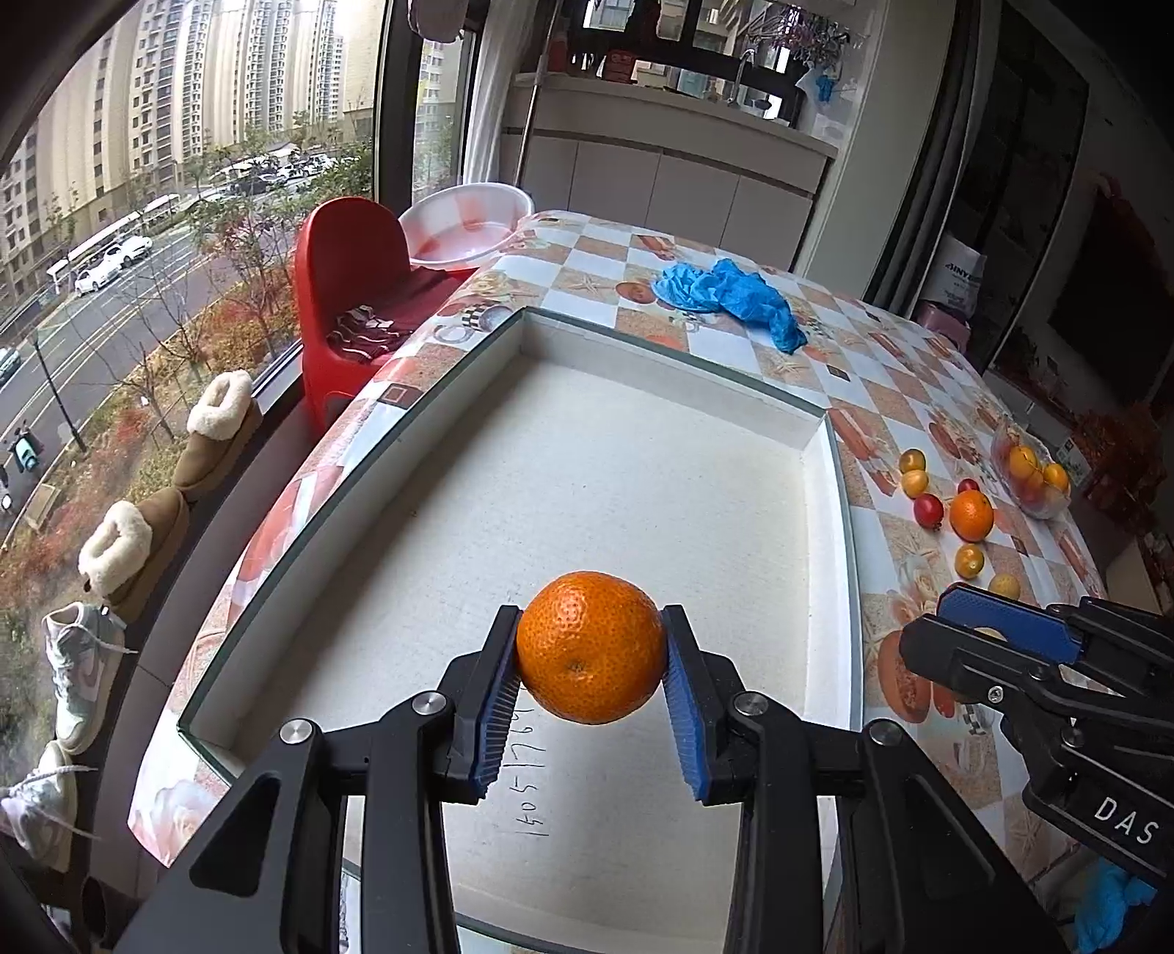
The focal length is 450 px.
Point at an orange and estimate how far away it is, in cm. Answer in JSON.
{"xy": [593, 650], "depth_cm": 9.5}
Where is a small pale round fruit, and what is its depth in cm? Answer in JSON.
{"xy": [910, 461], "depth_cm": 28.4}
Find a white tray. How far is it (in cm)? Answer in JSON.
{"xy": [572, 445], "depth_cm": 24.3}
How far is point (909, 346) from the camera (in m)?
0.525
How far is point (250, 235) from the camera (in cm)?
103.3
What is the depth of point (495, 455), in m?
0.228
